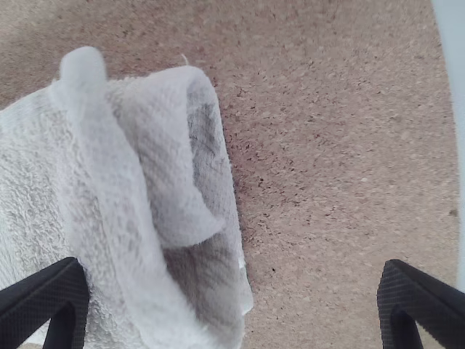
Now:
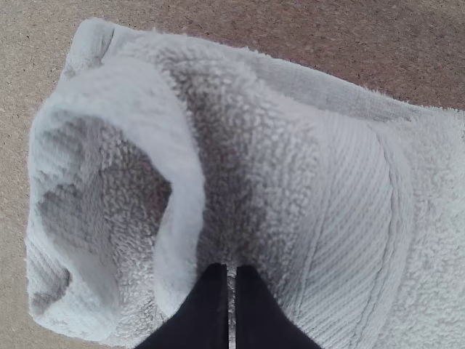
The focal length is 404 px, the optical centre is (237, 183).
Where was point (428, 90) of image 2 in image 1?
out of view
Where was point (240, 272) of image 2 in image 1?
on the gripper
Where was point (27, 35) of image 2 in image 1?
out of view
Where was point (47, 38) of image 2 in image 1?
out of view
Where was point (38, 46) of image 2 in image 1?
out of view
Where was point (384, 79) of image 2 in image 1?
out of view
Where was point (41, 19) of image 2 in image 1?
out of view
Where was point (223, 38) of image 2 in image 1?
out of view
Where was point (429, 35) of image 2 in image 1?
out of view
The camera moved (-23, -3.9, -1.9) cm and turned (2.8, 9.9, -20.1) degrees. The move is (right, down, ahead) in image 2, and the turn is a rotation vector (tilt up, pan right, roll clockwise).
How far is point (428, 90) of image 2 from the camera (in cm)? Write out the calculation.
Same point in image 1: out of view, so can't triangulate
Depth ~ 13.1 cm
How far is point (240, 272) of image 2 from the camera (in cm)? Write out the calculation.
Same point in image 1: it moves with the camera, so can't triangulate
Depth ~ 8.7 cm
